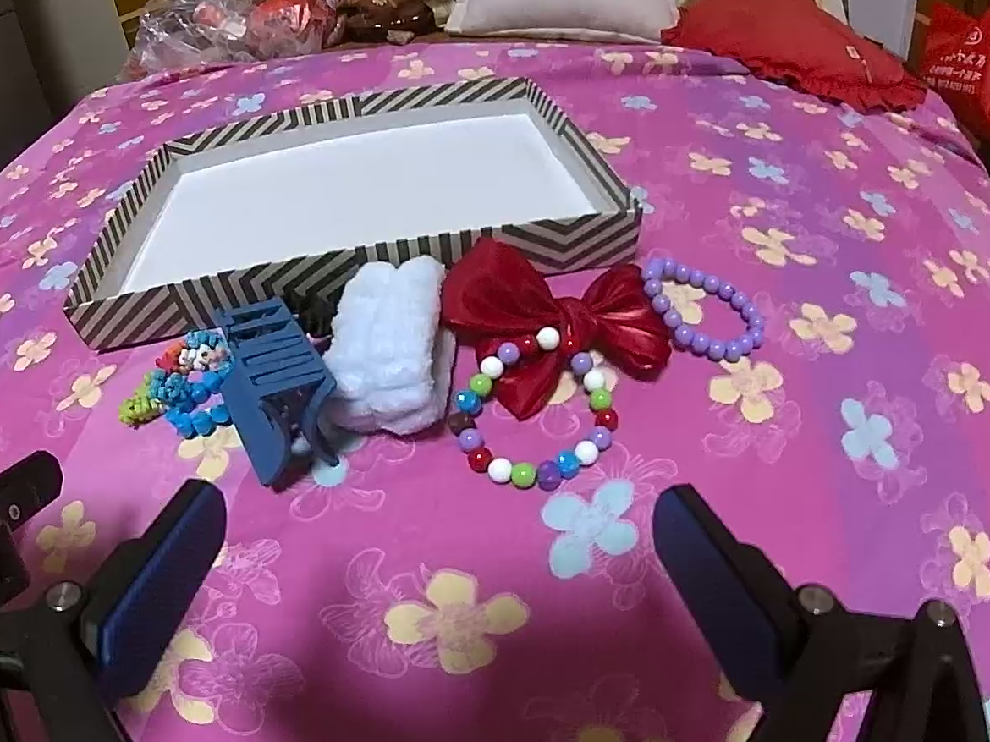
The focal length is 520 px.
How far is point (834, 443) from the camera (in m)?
0.177
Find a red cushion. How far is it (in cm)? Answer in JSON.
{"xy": [756, 20], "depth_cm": 52.7}
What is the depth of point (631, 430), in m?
0.201
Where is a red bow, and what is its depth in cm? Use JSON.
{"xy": [497, 299], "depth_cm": 22.6}
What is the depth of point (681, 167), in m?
0.345
